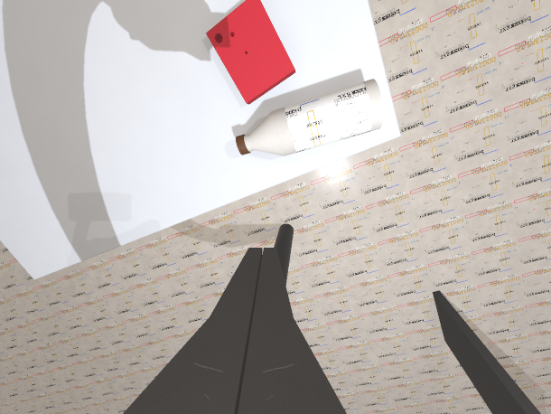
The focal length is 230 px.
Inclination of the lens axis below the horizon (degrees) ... 71
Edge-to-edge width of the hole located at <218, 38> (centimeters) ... 1.2
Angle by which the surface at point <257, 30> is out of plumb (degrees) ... 90
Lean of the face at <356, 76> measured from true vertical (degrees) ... 90
